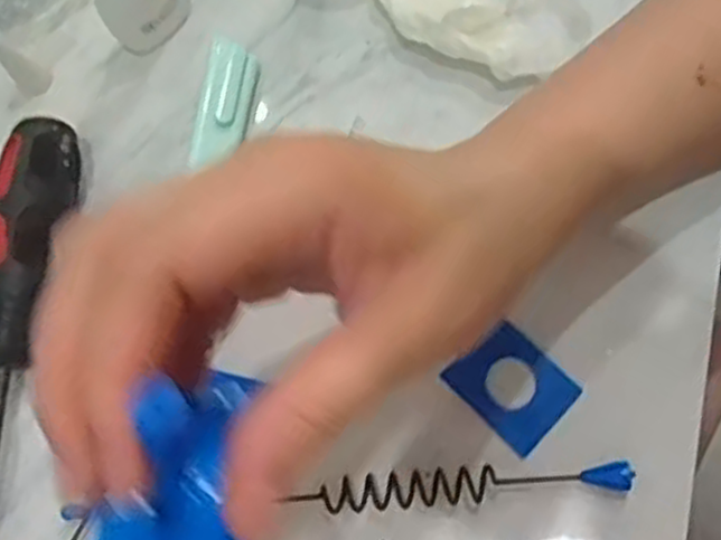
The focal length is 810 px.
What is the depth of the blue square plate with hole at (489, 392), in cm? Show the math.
Endpoints: (474, 350), (554, 428)
Real size: about 4.0 cm
Size in the image = sqrt((554 - 474)^2 + (428 - 350)^2) = 112 px
Depth = focal length * real size / size in the image = 810 * 4.0 / 112 = 28.9 cm
